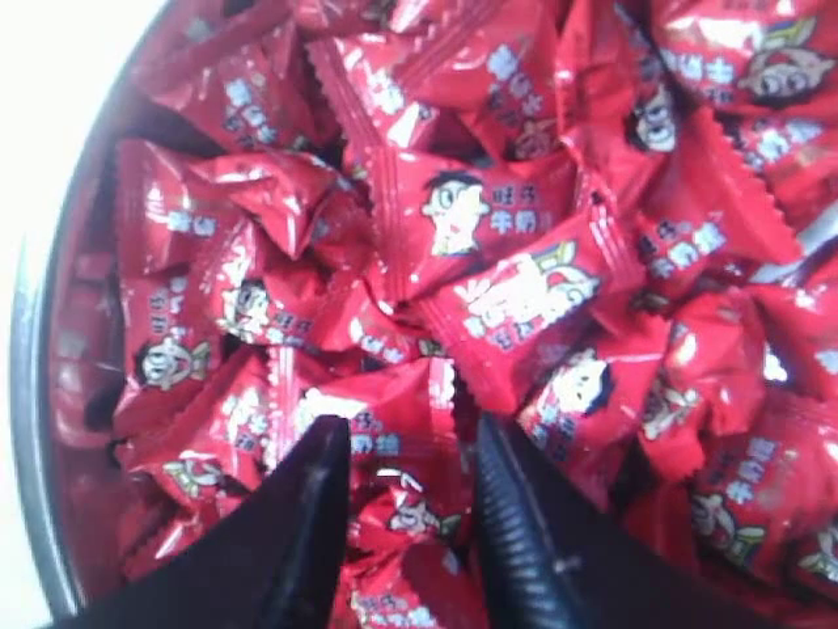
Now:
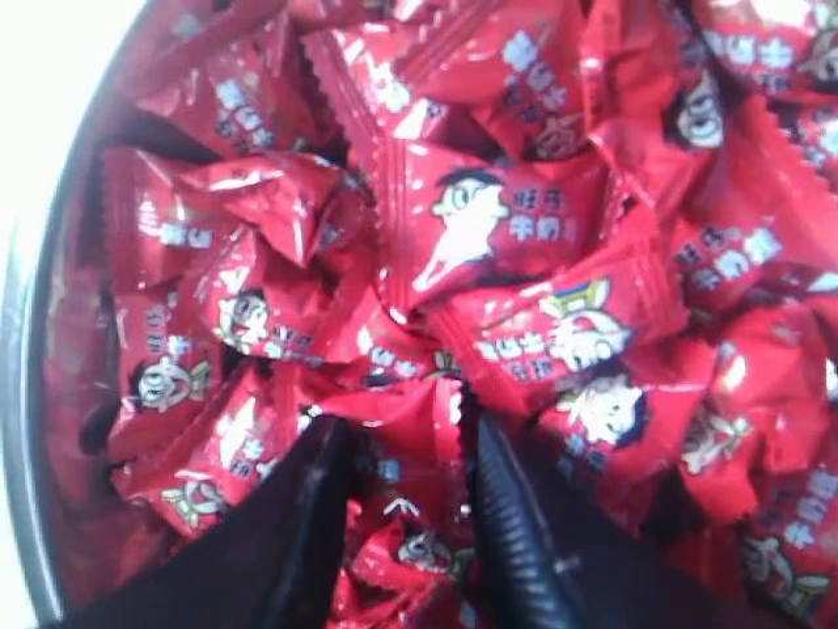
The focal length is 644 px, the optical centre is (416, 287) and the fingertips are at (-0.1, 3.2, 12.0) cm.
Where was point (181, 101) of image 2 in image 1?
[193, 97]
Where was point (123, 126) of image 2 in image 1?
[137, 119]
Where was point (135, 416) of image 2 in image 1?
[139, 393]
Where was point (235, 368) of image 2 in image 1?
[235, 351]
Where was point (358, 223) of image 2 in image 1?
[348, 220]
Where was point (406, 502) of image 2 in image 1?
[399, 472]
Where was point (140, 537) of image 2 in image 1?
[139, 507]
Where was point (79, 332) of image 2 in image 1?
[85, 315]
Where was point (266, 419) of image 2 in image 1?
[270, 398]
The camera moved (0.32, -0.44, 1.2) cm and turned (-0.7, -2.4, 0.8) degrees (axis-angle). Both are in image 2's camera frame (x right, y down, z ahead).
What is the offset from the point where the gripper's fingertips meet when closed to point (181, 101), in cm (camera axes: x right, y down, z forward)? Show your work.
In image 1: (193, 97)
Lens distortion: small
Corrected for the turn = (193, 97) rotated by (0.7, 2.4, -0.8) degrees = (219, 94)
Parallax in x = 219 - 181 = 38 px
Pixels from centre = 219 - 416 = -197 px
Depth = (focal length * move right - pixels from centre * move ahead) / parallax = (644 * 0.32 - (-197) * 1.2) / 38 = (206.08 - (-236.4)) / 38 = 442.48 / 38 = 11.6 cm
Right of the camera = (x - centre x) * depth / focal length = (181 - 416) * 11.6 / 644 = -4.2 cm
Down from the camera = (y - centre y) * depth / focal length = (101 - 287) * 11.6 / 644 = -3.4 cm
From the fingertips = (right, down, depth) - fingertips = (-4.2, -3.4, 11.6) - (-0.1, 3.2, 12.0) = (-4.1, -6.6, -0.4) cm
Between the fingers? no
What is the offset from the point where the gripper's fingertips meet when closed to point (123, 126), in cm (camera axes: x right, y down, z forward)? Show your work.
In image 1: (137, 119)
Lens distortion: small
Corrected for the turn = (137, 119) rotated by (0.7, 2.4, -0.8) degrees = (165, 117)
Parallax in x = 165 - 123 = 42 px
Pixels from centre = 165 - 416 = -251 px
Depth = (focal length * move right - pixels from centre * move ahead) / parallax = (644 * 0.32 - (-251) * 1.2) / 42 = (206.08 - (-301.2)) / 42 = 507.28 / 42 = 12.1 cm
Right of the camera = (x - centre x) * depth / focal length = (123 - 416) * 12.1 / 644 = -5.5 cm
Down from the camera = (y - centre y) * depth / focal length = (126 - 287) * 12.1 / 644 = -3.0 cm
From the fingertips = (right, down, depth) - fingertips = (-5.5, -3.0, 12.1) - (-0.1, 3.2, 12.0) = (-5.4, -6.2, 0.1) cm
Between the fingers? no
